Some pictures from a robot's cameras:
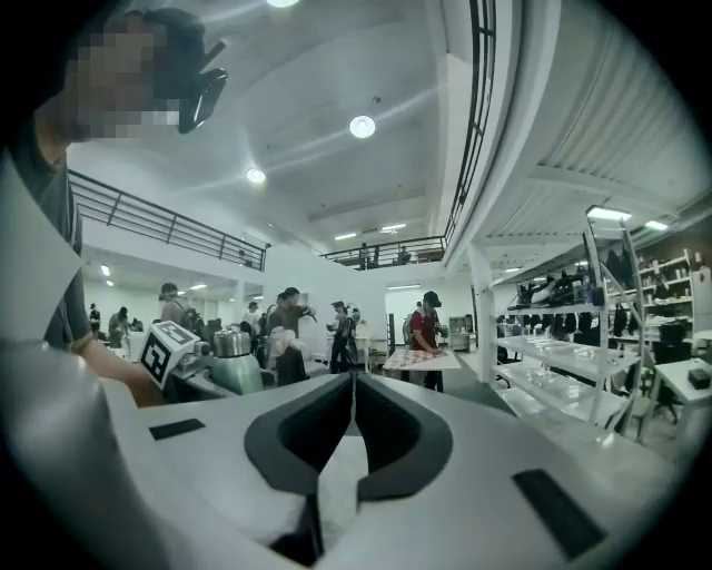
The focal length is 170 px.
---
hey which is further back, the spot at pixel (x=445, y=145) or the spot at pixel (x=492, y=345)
It's the spot at pixel (x=445, y=145).
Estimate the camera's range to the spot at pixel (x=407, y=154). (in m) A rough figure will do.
About 3.9 m.
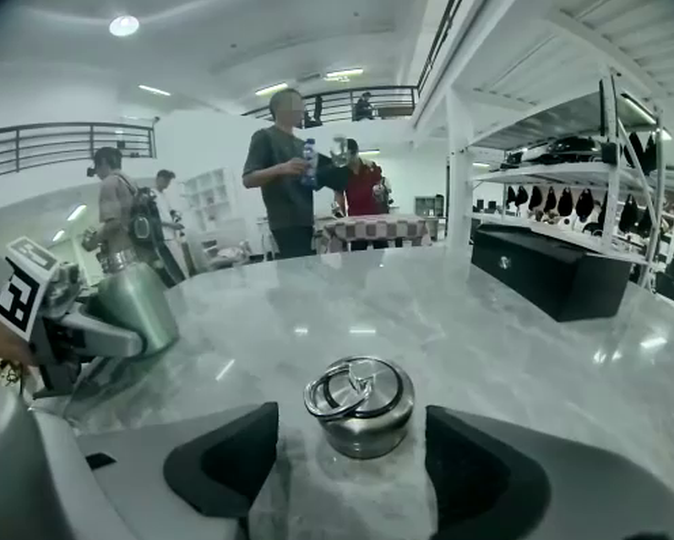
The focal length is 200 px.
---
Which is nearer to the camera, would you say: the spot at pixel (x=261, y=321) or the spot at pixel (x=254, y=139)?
Going with the spot at pixel (x=261, y=321).
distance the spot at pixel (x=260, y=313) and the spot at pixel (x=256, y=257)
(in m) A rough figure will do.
That's roughly 4.1 m.
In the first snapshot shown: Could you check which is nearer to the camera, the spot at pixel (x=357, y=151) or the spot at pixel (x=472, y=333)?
Going with the spot at pixel (x=357, y=151).
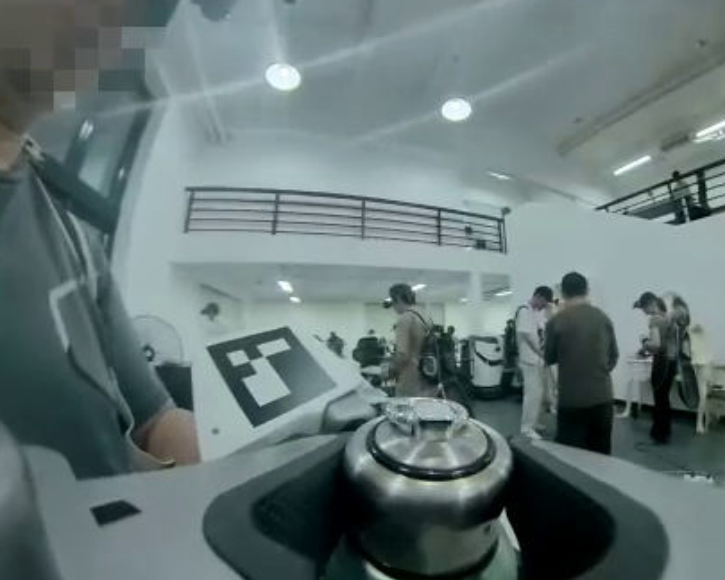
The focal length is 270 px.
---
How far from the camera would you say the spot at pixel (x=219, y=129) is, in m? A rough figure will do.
Around 4.5 m.
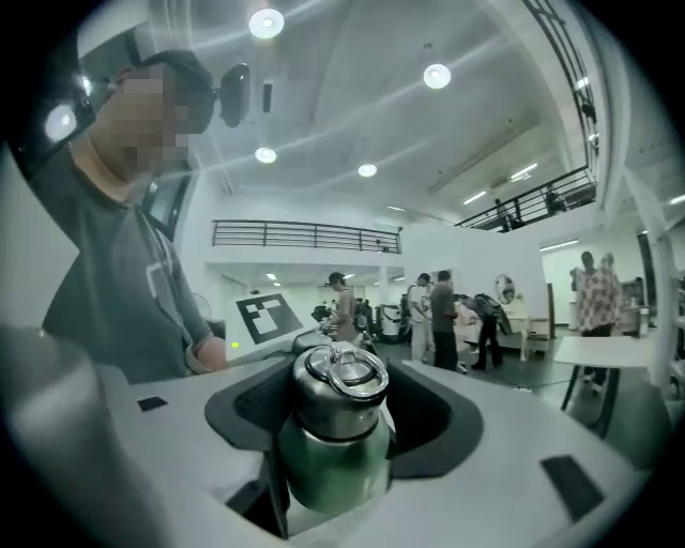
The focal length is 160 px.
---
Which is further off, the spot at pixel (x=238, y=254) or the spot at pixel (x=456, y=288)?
Probably the spot at pixel (x=238, y=254).
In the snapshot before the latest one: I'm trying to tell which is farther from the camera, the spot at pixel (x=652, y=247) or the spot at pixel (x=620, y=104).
Probably the spot at pixel (x=620, y=104).
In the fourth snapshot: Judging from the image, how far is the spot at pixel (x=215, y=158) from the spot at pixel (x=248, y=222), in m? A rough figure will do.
Estimated: 2.0 m.
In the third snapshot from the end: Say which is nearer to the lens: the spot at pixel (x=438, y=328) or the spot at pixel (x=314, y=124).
The spot at pixel (x=438, y=328) is closer to the camera.
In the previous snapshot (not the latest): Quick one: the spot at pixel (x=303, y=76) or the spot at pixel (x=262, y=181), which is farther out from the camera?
The spot at pixel (x=262, y=181).
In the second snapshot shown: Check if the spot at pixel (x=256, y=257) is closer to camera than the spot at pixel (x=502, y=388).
nope
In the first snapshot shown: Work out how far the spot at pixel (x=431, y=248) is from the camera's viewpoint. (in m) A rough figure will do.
5.5 m or so.
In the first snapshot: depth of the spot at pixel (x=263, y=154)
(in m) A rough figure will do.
It's about 3.5 m away.
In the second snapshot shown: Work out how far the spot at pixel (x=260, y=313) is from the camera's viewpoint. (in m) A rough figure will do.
I'd estimate 0.3 m.
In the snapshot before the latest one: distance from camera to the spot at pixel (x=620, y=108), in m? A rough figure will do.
The depth is 3.4 m.
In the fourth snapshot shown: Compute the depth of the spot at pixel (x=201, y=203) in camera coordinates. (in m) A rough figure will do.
3.3 m from the camera.
